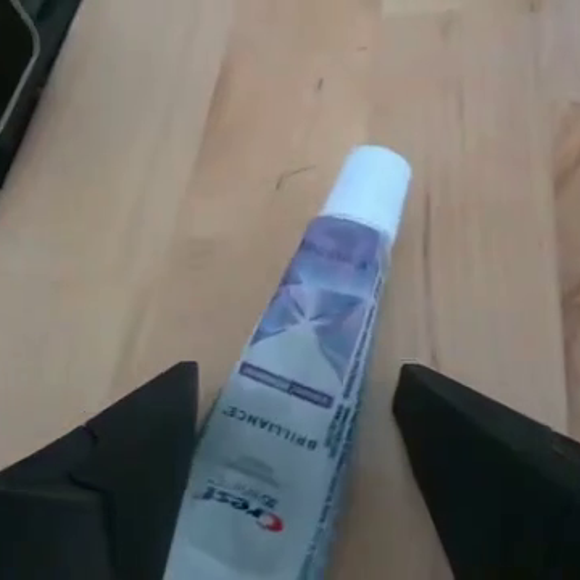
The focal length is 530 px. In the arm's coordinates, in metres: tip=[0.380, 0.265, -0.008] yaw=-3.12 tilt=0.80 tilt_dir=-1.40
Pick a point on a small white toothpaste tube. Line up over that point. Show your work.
Small white toothpaste tube: at (305, 329)
Going straight down, the gripper lands at: (311, 382)
Error right in the image ≈ 0.000 m
Error up in the image ≈ 0.007 m
Image right, in the arm's axes = (cos(yaw), sin(yaw)) = (cos(-3.12), sin(-3.12)) = (-1.000, -0.022)
Image up, in the arm's axes = (-sin(yaw), cos(yaw)) = (0.022, -1.000)
Move = error right * image right + error up * image up = 0.000 * (-1.000, -0.022) + 0.007 * (0.022, -1.000) = (0.000, -0.007) m
New position = tip + move = (0.380, 0.265) + (0.000, -0.007) = (0.380, 0.258) m
Distance to move = sqrt(0.000^2 + (-0.007)^2) = 0.007 m
Already lined up (within 0.02 m)? 0.007 < 0.02, so yes
